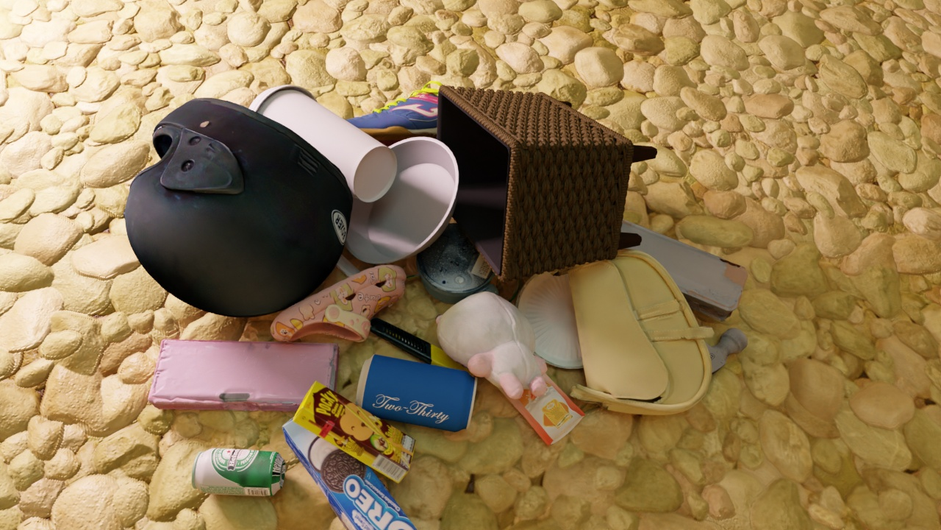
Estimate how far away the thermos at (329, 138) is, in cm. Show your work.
Opposite edges: (267, 89), (388, 191)
Actual size across the line of sight ≈ 22.7 cm
Apparent size = sqrt((388 - 267)^2 + (191 - 89)^2) = 158 px
Focal length ≈ 670 px
Distance from the camera = focal length * actual size / apparent size = 670 * 22.7 / 158 = 96.3 cm
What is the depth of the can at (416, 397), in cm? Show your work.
Opposite edges: (358, 384), (473, 404)
Actual size across the line of sight ≈ 15.2 cm
Apparent size = sqrt((473 - 358)^2 + (404 - 384)^2) = 117 px
Distance from the camera = focal length * actual size / apparent size = 670 * 15.2 / 117 = 87.0 cm
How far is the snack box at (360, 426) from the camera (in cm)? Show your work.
Opposite edges: (302, 399), (410, 464)
Actual size across the line of sight ≈ 15.2 cm
Apparent size = sqrt((410 - 302)^2 + (464 - 399)^2) = 126 px
Distance from the camera = focal length * actual size / apparent size = 670 * 15.2 / 126 = 80.8 cm
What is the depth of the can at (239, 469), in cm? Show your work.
Opposite edges: (192, 469), (285, 474)
Actual size across the line of sight ≈ 11.1 cm
Apparent size = sqrt((285 - 192)^2 + (474 - 469)^2) = 93 px
Distance from the camera = focal length * actual size / apparent size = 670 * 11.1 / 93 = 80.0 cm
